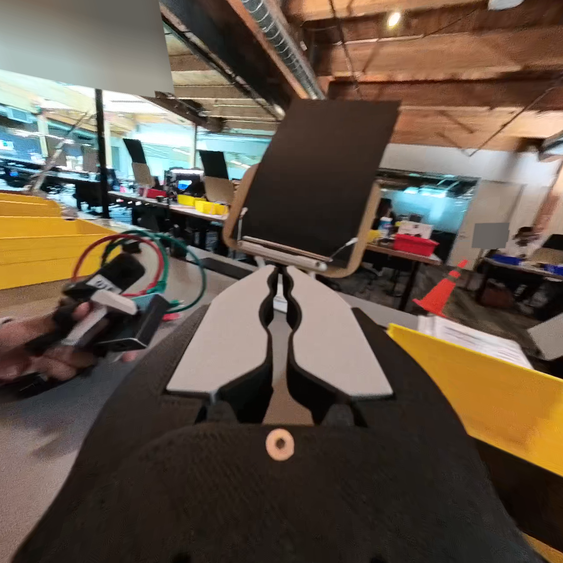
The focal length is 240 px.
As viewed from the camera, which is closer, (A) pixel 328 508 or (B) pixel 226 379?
(A) pixel 328 508

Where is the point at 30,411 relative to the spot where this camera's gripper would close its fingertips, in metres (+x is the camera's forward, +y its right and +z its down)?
(0.101, -0.262, 0.143)

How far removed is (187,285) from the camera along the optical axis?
62.6 cm

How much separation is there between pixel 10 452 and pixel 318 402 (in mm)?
311

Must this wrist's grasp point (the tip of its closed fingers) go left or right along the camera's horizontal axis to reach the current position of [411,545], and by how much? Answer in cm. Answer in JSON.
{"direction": "right", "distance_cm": 2.1}

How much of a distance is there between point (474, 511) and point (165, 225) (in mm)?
2887

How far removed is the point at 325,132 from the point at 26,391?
70.3 centimetres

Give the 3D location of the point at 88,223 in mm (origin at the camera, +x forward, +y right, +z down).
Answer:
(656, -534, -162)

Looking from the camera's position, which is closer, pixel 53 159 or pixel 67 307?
pixel 67 307

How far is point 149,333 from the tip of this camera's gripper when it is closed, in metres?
0.178

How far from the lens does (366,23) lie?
322.9cm

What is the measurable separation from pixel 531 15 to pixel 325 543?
498.4 centimetres

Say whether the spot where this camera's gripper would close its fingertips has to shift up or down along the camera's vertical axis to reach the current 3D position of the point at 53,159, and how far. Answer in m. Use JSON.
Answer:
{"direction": "up", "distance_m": 0.505}

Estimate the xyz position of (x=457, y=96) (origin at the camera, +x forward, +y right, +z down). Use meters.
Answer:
(4.171, 3.115, -3.265)

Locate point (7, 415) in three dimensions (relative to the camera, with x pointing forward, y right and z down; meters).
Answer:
(0.239, -0.277, 0.136)

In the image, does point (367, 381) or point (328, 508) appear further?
point (367, 381)

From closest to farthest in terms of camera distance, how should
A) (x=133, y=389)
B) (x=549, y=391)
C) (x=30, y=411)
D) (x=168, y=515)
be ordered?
(x=168, y=515) → (x=133, y=389) → (x=30, y=411) → (x=549, y=391)

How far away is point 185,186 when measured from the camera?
10.818 feet

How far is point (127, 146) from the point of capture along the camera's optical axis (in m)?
2.448

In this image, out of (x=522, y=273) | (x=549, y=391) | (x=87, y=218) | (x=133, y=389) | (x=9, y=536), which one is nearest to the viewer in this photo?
(x=133, y=389)

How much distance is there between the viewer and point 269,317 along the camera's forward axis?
4.00 inches

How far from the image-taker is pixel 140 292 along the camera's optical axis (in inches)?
17.29

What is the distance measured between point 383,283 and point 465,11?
3.446 m

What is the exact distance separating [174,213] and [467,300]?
4387mm

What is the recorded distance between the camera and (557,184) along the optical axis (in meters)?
4.695

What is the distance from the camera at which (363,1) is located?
2509 millimetres

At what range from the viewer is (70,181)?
133.12 inches
